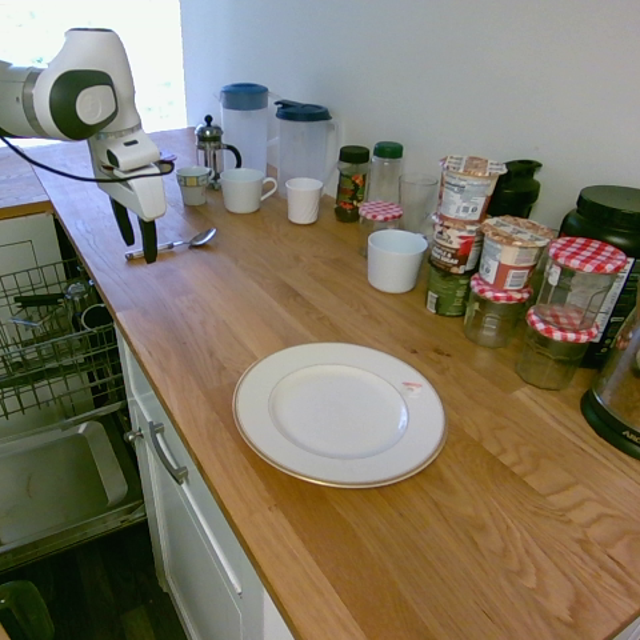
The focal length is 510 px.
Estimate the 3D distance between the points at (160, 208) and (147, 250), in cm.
9.8
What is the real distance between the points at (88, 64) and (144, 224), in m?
0.235
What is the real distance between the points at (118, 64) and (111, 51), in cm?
1.8
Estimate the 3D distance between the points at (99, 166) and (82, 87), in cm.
22.3
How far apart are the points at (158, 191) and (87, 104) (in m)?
0.150
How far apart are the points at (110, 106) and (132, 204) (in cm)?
15.0
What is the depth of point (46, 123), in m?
0.642
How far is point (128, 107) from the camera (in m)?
0.731
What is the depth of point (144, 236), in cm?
81.9
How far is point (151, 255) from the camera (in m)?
0.851
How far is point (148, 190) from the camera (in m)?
0.743
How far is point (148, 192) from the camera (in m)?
0.744
